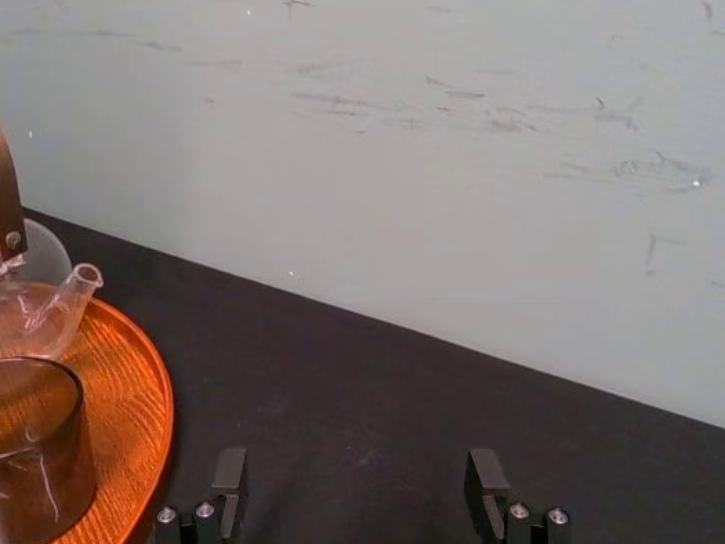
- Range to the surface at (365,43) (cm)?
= 37.2
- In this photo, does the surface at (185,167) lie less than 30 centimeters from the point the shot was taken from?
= no
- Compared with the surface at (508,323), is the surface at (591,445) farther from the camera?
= no
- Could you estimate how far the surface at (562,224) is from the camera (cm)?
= 37.0
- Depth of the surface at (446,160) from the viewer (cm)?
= 38.1
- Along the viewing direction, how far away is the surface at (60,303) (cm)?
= 28.6
